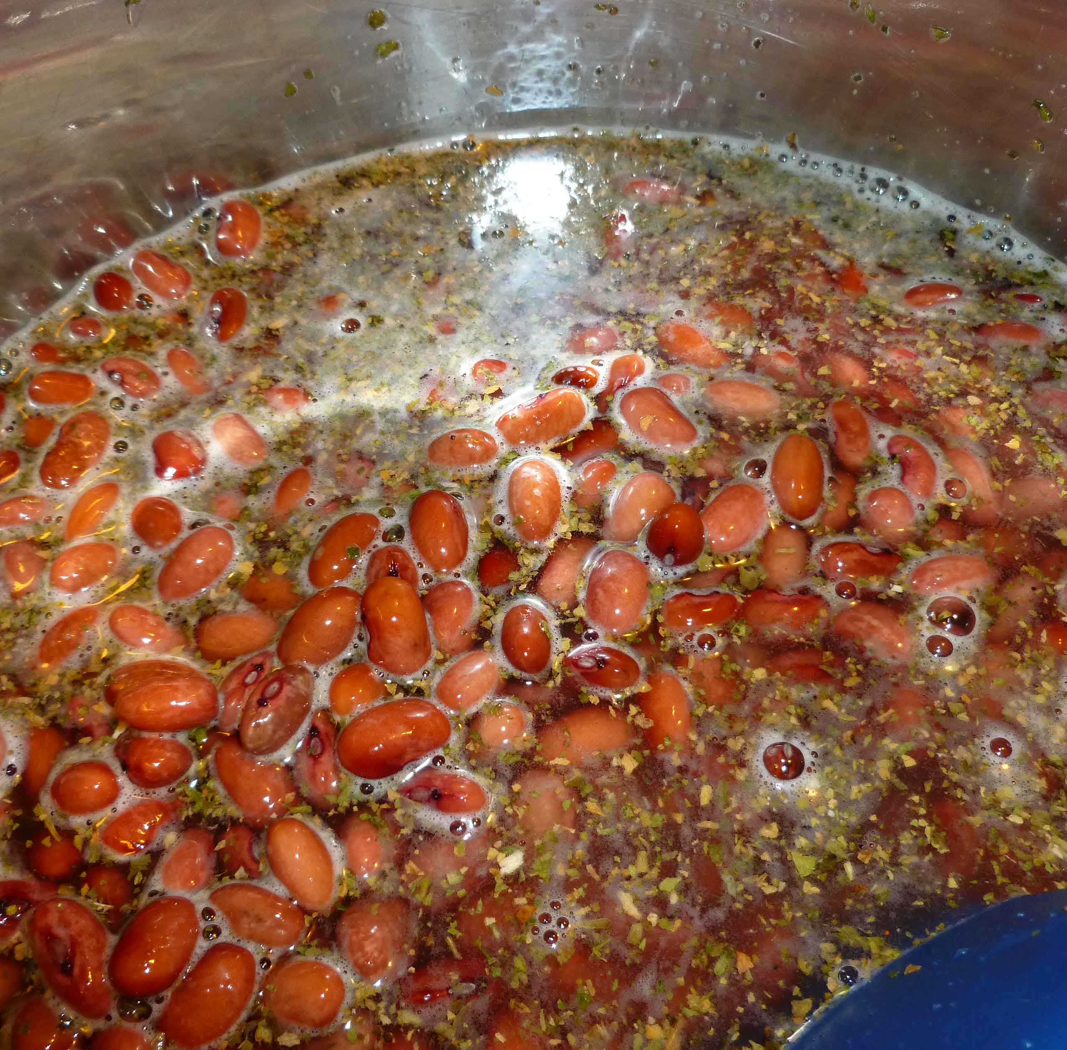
Ranking the pale pink bean located at (953, 574) and the red kidney bean located at (72, 954) by depth, the farther comes out as the pale pink bean.
As far as I can tell, the spot at (599, 480) is 19 cm from the camera.
The z-distance from the camera to the spot at (508, 748) is 17 cm.
The distance from the pale pink bean located at (953, 574) to the red kidney bean located at (72, 954) is 14 cm.
The spot at (904, 338) appears at a camera distance of 20 cm.
The spot at (557, 520) has a depth from the camera of 19 cm.
distance from the spot at (599, 480) to the spot at (904, 338) is roughly 6 cm
The distance from the spot at (557, 520) to the spot at (508, 748) is 4 cm.
